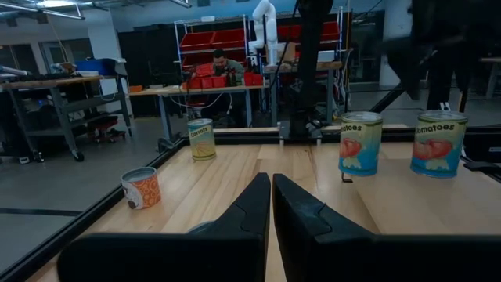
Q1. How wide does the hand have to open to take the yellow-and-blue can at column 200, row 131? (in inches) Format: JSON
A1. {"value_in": 2.4}

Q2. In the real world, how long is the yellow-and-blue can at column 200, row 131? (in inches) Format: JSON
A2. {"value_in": 4.3}

